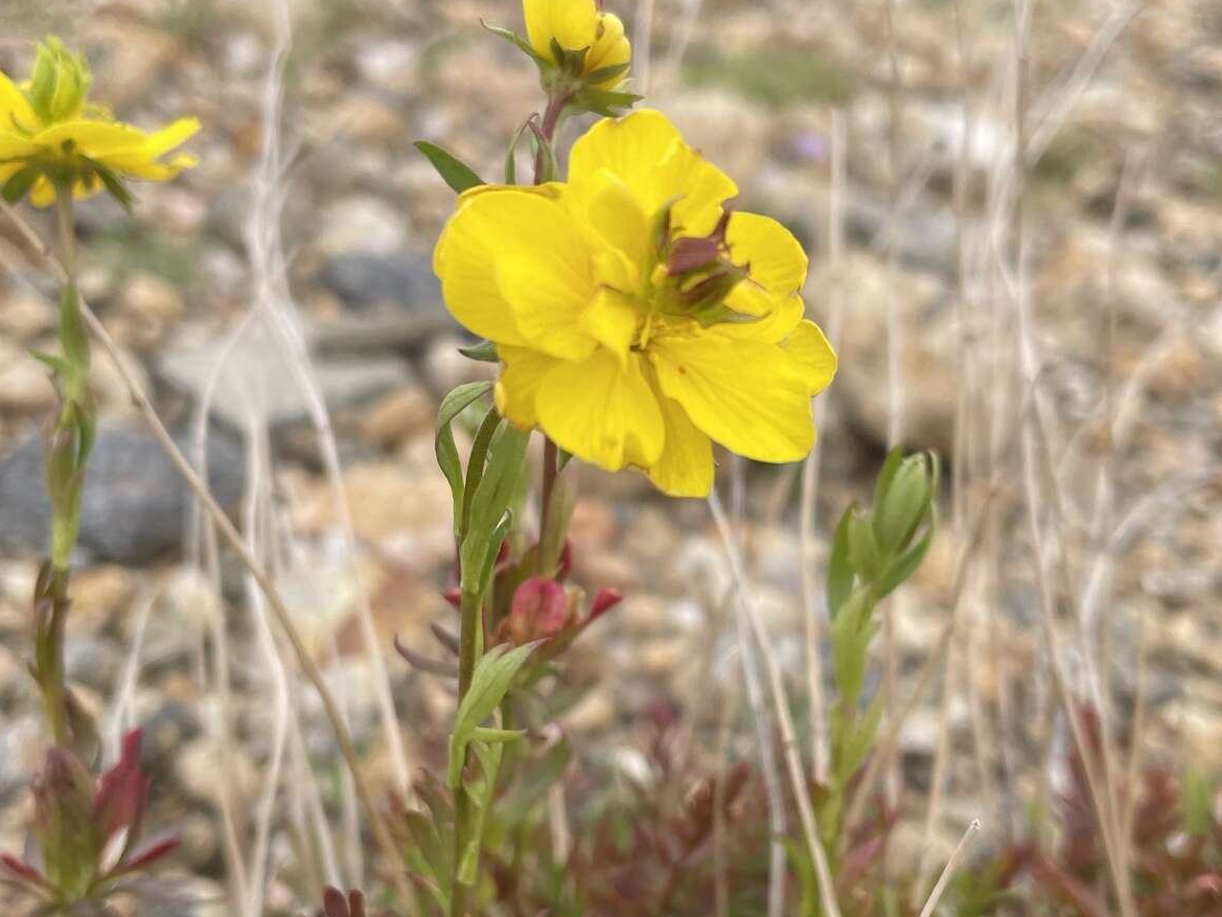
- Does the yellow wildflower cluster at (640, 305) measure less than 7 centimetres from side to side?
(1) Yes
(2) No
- (1)
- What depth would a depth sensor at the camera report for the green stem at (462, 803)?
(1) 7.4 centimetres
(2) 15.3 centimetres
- (2)
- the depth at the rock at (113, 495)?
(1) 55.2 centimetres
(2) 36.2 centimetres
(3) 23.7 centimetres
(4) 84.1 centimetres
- (2)
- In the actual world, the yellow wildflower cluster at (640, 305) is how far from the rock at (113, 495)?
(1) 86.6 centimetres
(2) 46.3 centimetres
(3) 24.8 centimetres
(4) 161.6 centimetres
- (3)
